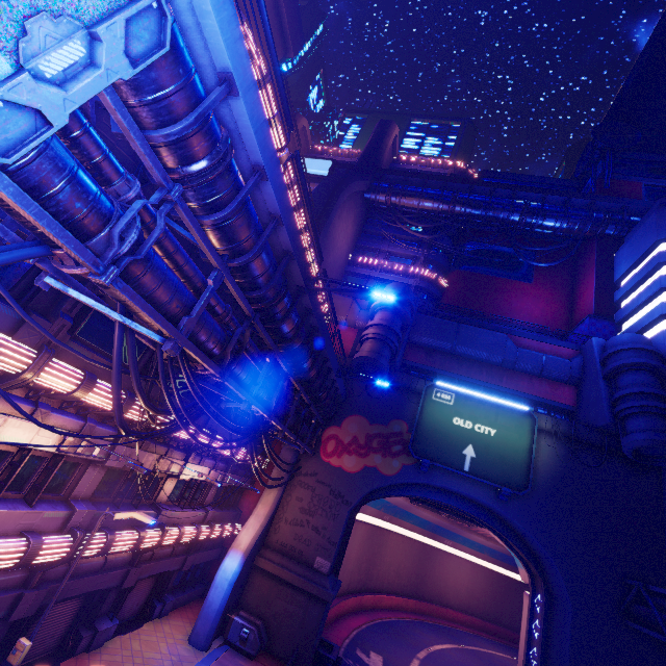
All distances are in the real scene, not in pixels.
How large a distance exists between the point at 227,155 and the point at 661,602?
28.1 metres

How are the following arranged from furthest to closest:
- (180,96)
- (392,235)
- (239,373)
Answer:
(392,235) → (239,373) → (180,96)

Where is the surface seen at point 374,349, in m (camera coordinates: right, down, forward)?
(2.85, 1.12, 23.08)

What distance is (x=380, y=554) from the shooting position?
37.9 metres

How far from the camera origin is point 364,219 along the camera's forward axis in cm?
4703

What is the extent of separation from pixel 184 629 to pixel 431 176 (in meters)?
47.7

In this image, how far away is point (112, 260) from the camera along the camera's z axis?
6.09 metres

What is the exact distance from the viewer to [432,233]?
4475 cm

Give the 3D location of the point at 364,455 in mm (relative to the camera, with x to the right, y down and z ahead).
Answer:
(2256, 8692, 23672)

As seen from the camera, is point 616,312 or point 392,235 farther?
point 392,235

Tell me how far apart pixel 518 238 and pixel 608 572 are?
3707 centimetres

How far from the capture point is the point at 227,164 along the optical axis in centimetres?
721

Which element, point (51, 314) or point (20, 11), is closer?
point (20, 11)

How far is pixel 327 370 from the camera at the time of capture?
1964cm

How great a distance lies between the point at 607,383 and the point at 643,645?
46.6 ft

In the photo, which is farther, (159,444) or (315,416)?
(315,416)

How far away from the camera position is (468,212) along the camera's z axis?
40594 mm

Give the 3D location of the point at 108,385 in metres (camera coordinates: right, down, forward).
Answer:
(-7.29, 1.71, 10.83)

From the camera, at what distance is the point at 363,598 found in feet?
112

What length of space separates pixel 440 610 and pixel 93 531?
1963 inches

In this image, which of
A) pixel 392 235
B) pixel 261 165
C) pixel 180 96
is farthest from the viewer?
pixel 392 235

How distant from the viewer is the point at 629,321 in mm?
29797

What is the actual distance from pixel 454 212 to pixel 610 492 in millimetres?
32306
